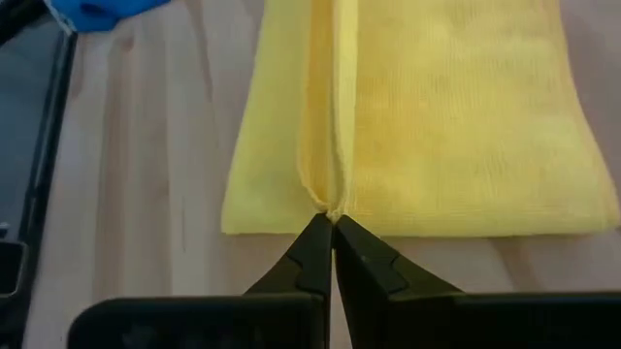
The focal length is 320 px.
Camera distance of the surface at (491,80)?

15.9 cm

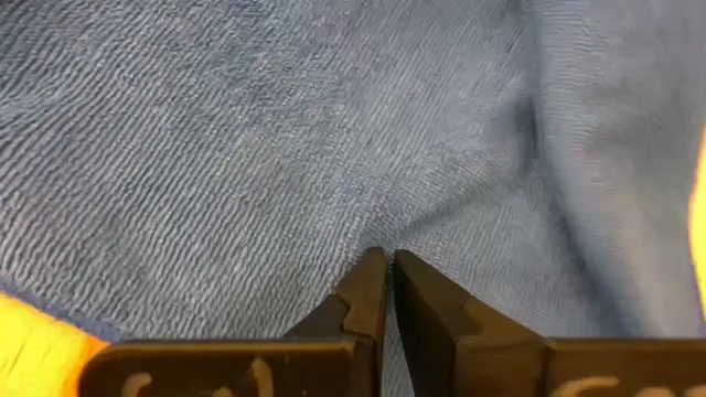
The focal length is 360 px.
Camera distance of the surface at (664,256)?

13.7 cm

